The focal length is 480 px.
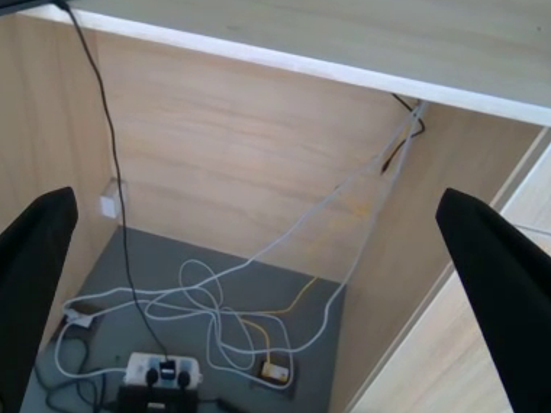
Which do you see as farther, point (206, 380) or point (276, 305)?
point (276, 305)

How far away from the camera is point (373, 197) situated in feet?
3.880

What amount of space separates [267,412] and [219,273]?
0.414 m

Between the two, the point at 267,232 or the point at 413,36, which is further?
the point at 267,232

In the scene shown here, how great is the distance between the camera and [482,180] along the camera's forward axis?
25.17 inches

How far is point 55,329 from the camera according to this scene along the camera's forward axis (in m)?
1.236

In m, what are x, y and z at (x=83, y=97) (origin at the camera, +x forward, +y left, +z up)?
(1.013, 0.419, 0.237)

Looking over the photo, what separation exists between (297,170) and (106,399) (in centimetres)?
73.5

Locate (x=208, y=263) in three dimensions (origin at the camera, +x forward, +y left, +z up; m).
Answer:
(1.412, 0.201, -0.172)

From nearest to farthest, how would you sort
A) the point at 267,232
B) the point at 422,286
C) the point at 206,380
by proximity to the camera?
the point at 422,286 → the point at 206,380 → the point at 267,232

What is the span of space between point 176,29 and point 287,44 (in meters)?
0.115

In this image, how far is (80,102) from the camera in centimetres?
100.7

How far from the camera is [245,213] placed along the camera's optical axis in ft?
4.255

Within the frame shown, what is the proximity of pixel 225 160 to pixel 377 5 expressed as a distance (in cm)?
64.9

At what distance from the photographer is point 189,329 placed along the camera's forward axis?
1283 mm

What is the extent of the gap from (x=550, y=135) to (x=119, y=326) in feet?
3.650

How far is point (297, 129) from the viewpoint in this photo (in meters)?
1.084

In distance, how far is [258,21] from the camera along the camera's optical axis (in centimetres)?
52.2

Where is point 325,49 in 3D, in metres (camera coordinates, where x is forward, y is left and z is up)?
(0.495, -0.050, 0.158)

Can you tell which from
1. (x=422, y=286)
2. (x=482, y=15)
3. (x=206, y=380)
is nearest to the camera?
(x=482, y=15)

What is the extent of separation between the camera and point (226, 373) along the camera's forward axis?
3.997ft

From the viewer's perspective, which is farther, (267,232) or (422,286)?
(267,232)

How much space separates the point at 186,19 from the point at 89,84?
60.4 centimetres
